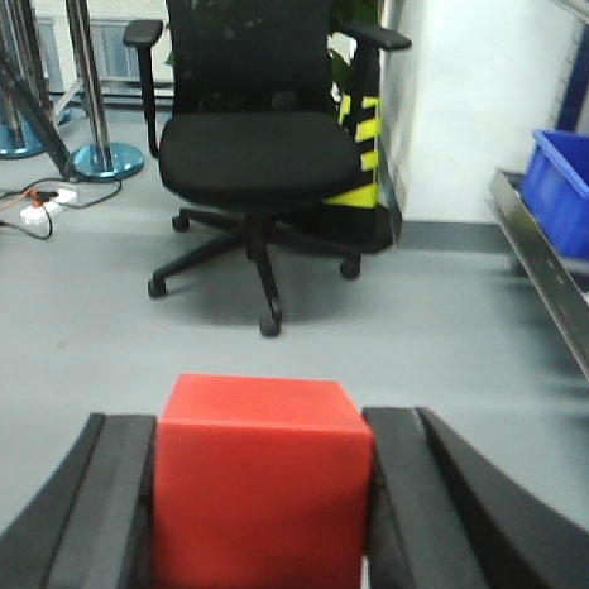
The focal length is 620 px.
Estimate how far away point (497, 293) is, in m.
1.797
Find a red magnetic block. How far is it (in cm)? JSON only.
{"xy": [261, 485], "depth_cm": 9.5}
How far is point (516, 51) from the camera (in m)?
1.640
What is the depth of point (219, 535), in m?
0.097
